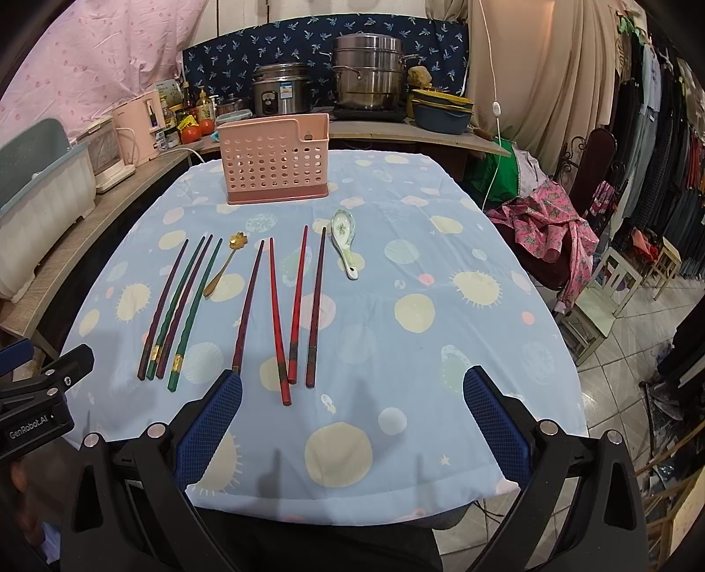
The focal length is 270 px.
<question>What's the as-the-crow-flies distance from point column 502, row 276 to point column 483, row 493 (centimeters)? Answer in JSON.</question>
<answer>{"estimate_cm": 27.4}</answer>
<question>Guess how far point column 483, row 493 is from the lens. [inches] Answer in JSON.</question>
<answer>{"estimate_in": 6.4}</answer>
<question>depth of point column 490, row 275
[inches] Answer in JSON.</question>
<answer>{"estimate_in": 13.1}</answer>
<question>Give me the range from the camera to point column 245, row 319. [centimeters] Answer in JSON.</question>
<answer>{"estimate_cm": 27.1}</answer>
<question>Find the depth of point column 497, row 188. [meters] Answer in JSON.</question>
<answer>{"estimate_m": 0.909}</answer>
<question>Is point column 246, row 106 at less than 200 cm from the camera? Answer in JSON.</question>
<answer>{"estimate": true}</answer>
